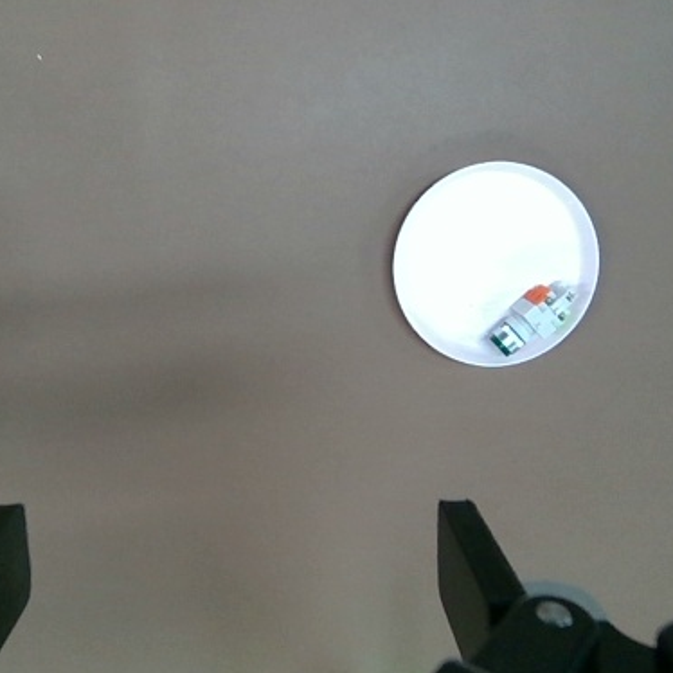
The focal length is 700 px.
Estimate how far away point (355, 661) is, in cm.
69.1
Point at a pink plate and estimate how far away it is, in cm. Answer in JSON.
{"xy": [475, 251], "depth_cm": 63.2}
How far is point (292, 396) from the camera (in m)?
0.653
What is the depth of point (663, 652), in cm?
9.7
